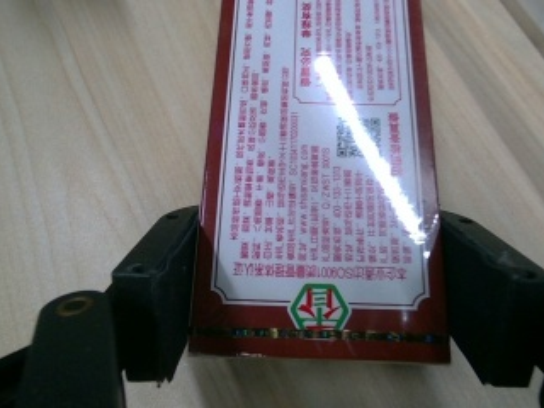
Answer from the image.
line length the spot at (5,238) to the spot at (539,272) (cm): 13.7
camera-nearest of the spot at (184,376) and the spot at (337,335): spot at (337,335)
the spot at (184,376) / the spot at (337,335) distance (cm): 5.1
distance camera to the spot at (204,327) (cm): 7.7
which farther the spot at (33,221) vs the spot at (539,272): spot at (33,221)
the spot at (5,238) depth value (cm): 11.3
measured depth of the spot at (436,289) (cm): 7.5
